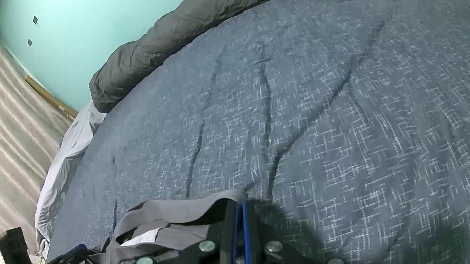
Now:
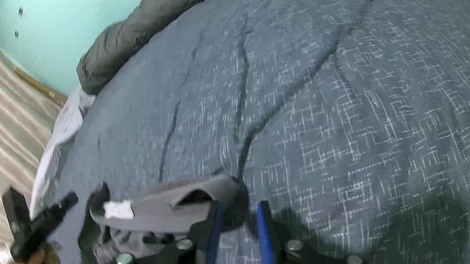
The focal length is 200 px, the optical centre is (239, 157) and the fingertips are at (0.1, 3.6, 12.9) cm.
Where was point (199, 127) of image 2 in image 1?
[227, 147]
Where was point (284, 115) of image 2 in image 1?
[308, 137]
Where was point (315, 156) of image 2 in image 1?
[336, 172]
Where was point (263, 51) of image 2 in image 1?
[283, 78]
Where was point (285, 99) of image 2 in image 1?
[308, 123]
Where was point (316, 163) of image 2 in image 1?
[337, 177]
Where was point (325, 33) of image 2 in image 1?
[339, 64]
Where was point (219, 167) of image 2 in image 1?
[249, 183]
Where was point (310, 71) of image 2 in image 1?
[329, 98]
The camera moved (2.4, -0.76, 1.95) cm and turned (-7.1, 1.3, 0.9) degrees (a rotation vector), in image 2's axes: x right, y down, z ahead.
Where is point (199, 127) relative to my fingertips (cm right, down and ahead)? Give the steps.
In image 1: (227, 147)
Lens distortion: small
With the camera's turn undone = (227, 147) rotated by (7.1, -1.3, -0.9) degrees = (222, 122)
Parallax in x = 222 - 199 = 23 px
Pixels from centre = 222 - 239 = -17 px
Depth = (focal length * move right - pixels from centre * move ahead) / parallax = (200 * 2.4 - (-17) * 1.95) / 23 = (480 - (-33.15)) / 23 = 513.15 / 23 = 22.3 cm
Right of the camera = (x - centre x) * depth / focal length = (199 - 239) * 22.3 / 200 = -4.5 cm
Down from the camera = (y - centre y) * depth / focal length = (127 - 157) * 22.3 / 200 = -3.3 cm
From the fingertips = (right, down, depth) - fingertips = (-4.5, -3.3, 22.3) - (0.1, 3.6, 12.9) = (-4.6, -6.9, 9.4) cm
Would the fingertips close on that exact spot? no
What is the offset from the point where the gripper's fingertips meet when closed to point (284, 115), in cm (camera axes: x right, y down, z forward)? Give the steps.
In image 1: (308, 137)
Lens distortion: too large to triangulate
Estimated depth: about 16.7 cm
Right of the camera = (x - centre x) * depth / focal length = (284 - 239) * 16.7 / 200 = 3.8 cm
Down from the camera = (y - centre y) * depth / focal length = (115 - 157) * 16.7 / 200 = -3.5 cm
From the fingertips = (right, down, depth) - fingertips = (3.8, -3.5, 16.7) - (0.1, 3.6, 12.9) = (3.7, -7.1, 3.8) cm
Would the fingertips close on that exact spot? no
